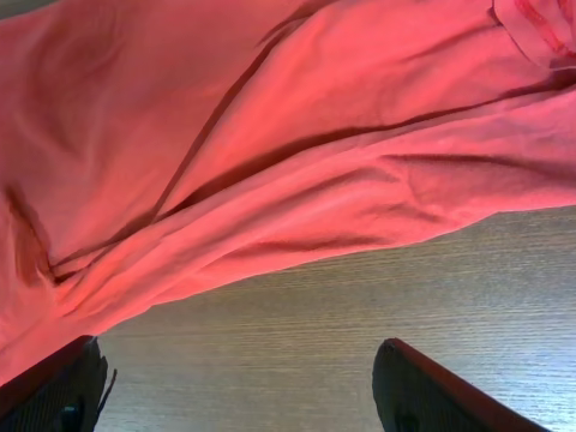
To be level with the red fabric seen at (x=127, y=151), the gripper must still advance 26.2cm.
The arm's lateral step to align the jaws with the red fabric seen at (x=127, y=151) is 9.8cm to the left.
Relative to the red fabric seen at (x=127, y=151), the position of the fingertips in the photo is lower.
